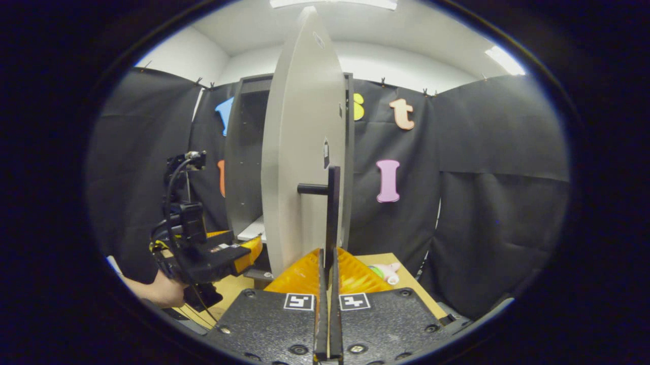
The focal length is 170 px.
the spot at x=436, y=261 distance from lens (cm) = 95
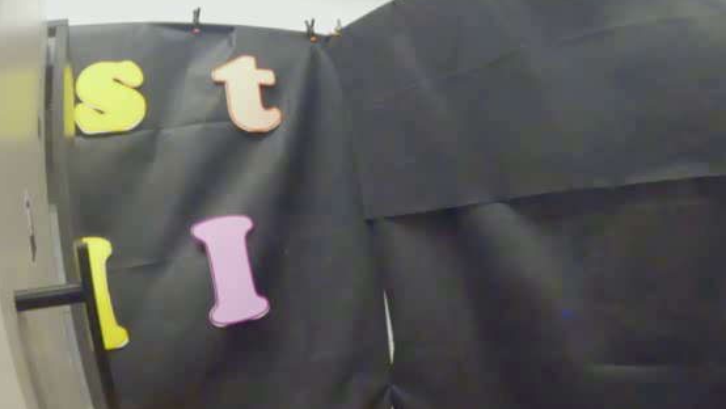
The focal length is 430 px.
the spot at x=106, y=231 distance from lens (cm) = 86
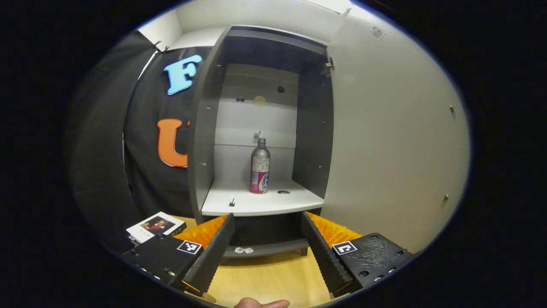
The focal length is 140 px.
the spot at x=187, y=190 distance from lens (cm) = 60
